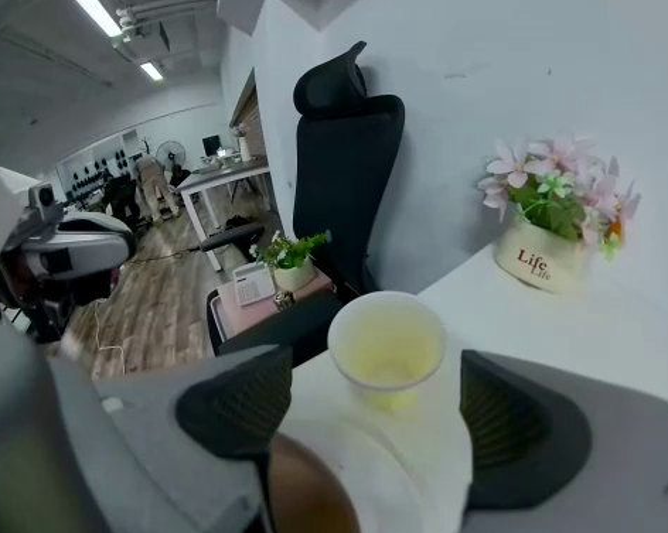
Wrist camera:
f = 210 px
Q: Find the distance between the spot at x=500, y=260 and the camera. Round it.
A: approx. 0.25 meters
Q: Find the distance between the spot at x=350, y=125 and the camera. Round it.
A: approx. 0.48 meters
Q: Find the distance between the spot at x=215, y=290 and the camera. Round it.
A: approx. 0.80 meters
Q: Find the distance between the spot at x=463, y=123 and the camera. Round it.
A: approx. 0.29 meters
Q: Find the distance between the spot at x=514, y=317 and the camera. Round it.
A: approx. 0.19 meters
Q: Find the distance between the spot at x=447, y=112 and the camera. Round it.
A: approx. 0.31 meters
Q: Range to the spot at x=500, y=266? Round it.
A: approx. 0.25 meters
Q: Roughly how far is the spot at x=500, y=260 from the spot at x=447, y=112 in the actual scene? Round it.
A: approx. 0.30 meters
